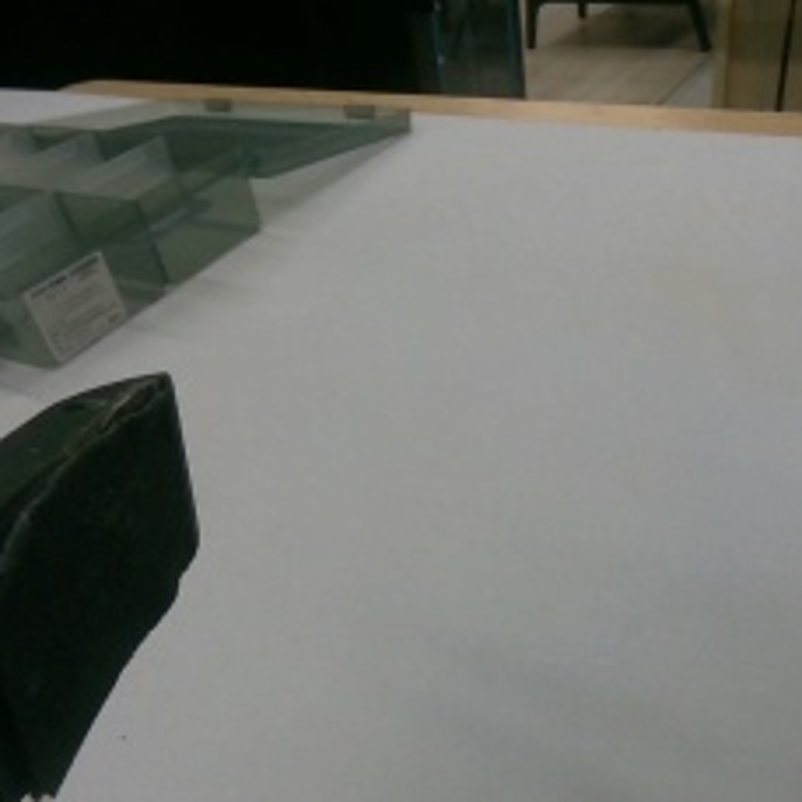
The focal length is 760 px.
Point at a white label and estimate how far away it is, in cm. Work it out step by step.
Pixel: (75, 302)
Endpoints: (38, 330), (114, 286)
Size in the image = √((114 - 38)² + (330 - 286)²) = 88 px
Real size ≈ 3.3 cm
Depth = focal length × real size / size in the image = 760 × 3.3 / 88 = 28.5 cm
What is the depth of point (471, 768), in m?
0.150
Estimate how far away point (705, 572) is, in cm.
18.2
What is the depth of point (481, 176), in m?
0.396
